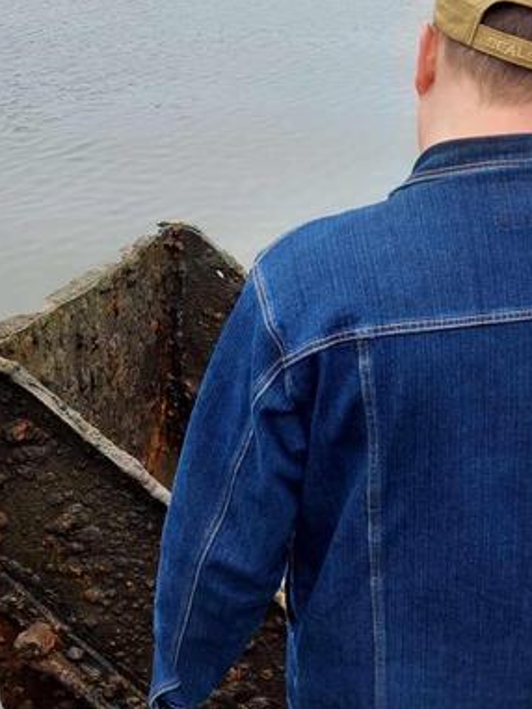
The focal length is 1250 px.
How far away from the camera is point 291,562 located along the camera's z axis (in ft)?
6.35

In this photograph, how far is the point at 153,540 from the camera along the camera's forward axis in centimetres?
348

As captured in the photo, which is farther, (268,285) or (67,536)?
(67,536)

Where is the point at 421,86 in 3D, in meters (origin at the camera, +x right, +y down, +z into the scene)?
(0.22, -0.37, 1.75)

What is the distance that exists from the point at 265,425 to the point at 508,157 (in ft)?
1.57

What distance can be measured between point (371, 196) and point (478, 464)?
29.4 feet

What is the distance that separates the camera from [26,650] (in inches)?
148

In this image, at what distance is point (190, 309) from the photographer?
523 cm

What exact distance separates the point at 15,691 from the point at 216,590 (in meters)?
2.35

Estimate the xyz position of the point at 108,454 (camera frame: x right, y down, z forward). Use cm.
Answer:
(-44, 28, 344)

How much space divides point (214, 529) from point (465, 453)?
39 centimetres

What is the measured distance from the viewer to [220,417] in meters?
1.79

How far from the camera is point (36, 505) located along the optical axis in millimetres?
3583

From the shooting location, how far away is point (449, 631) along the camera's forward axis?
5.80ft

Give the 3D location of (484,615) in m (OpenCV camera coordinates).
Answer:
(0.30, 0.36, 1.75)

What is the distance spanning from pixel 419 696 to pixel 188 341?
3549mm

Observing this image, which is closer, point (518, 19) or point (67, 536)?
point (518, 19)

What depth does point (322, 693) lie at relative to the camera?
1896 millimetres

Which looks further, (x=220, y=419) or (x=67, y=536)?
(x=67, y=536)

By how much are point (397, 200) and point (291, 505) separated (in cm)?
45

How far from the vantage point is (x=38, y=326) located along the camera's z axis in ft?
13.2
